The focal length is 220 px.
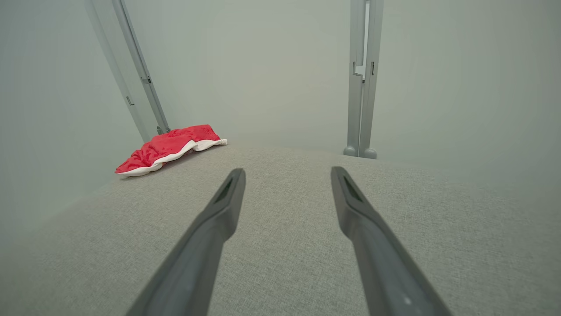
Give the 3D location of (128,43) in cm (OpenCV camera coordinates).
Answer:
(-69.4, -51.7, 96.6)

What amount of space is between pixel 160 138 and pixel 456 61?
0.74m

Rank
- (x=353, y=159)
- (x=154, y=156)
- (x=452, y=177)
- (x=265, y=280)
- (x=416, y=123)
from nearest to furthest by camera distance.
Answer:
(x=265, y=280), (x=452, y=177), (x=353, y=159), (x=154, y=156), (x=416, y=123)

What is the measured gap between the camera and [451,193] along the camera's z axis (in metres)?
0.29

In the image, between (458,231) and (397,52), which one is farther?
(397,52)

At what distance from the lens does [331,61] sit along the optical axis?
631 mm

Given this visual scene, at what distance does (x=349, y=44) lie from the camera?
58.8cm

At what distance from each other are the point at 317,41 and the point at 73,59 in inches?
30.48

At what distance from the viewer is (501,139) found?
51.0 cm

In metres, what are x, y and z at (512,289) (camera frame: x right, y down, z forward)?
(0.200, 0.115, 0.172)

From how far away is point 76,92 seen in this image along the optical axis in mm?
684

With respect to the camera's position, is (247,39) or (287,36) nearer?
(287,36)

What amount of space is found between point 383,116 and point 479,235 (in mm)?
460

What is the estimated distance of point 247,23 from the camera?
2.294 feet

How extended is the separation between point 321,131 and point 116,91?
767 mm

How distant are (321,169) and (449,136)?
0.43 m

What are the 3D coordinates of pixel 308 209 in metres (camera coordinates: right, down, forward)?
(0.039, 0.071, 0.290)

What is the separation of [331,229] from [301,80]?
0.56 metres

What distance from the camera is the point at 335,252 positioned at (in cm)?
22.9

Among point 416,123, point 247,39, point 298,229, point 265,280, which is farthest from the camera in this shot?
point 247,39

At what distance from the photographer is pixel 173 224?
0.983 feet

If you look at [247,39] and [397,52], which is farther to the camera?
[247,39]

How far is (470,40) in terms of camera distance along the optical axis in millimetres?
462
